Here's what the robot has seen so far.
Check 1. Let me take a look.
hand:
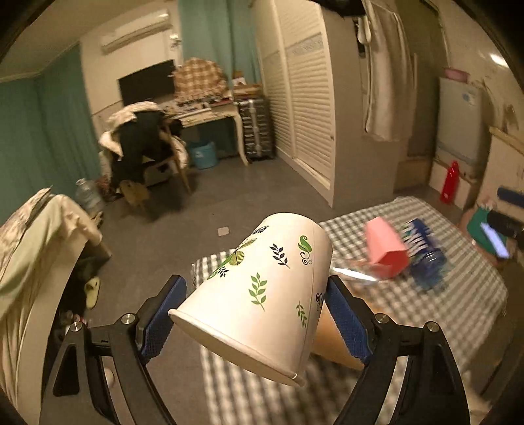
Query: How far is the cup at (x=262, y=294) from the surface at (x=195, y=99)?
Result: About 2.31 m
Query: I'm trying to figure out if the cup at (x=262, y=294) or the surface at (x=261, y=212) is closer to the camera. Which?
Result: The cup at (x=262, y=294)
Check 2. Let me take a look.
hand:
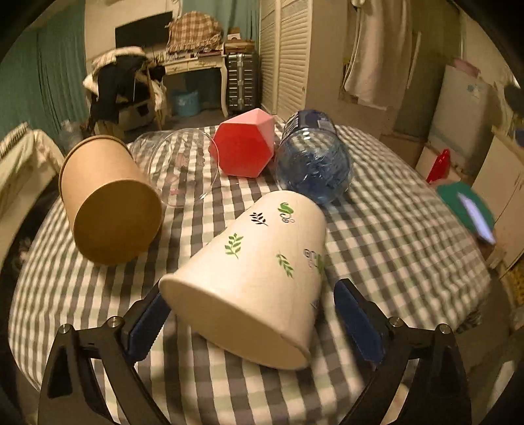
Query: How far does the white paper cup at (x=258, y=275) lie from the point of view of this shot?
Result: About 0.07 m
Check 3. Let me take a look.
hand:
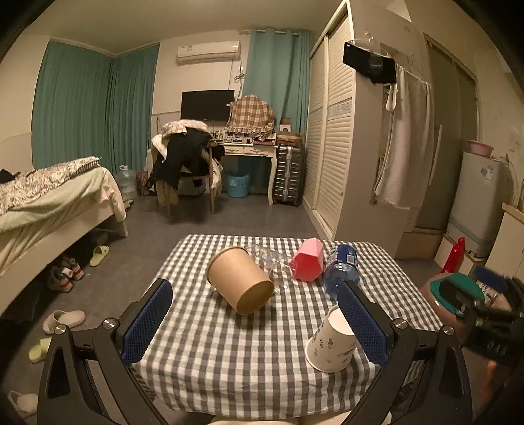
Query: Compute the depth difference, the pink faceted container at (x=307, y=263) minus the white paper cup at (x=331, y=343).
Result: About 0.19 m
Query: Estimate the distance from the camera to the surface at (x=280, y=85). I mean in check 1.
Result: About 1.59 m
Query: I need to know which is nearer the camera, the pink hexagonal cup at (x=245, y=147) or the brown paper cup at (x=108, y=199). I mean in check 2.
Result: The brown paper cup
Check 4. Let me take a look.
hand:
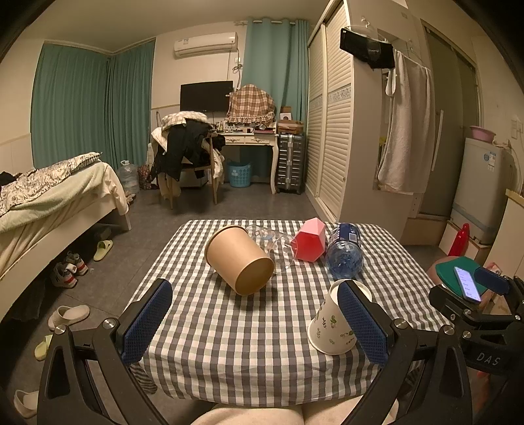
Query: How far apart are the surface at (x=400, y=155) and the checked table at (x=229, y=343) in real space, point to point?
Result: About 1.37 m
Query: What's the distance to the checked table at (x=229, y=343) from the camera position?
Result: About 0.23 m
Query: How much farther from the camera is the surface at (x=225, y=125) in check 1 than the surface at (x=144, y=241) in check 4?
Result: 0.79 m
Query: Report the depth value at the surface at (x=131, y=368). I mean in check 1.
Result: About 0.04 m
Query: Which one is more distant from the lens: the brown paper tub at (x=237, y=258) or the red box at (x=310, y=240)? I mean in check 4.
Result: The red box
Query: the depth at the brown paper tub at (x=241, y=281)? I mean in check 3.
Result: About 0.29 m
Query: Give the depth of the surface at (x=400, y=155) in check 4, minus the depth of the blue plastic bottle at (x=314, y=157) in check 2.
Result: 0.83 m
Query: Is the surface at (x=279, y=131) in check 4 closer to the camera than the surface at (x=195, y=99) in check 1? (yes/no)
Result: No
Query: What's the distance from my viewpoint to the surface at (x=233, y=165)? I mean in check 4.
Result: About 2.53 m
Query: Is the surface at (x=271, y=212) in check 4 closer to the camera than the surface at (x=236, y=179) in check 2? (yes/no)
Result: No
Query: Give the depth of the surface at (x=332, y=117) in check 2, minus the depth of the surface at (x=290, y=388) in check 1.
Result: 0.82 m
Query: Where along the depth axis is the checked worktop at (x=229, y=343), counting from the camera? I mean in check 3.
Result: About 0.25 m
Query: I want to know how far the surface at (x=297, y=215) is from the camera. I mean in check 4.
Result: About 1.87 m
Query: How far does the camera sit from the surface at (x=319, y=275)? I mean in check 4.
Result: About 0.35 m
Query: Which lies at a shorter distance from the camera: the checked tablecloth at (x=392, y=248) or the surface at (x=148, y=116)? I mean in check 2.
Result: The checked tablecloth at (x=392, y=248)
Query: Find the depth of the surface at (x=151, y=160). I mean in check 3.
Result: About 2.45 m
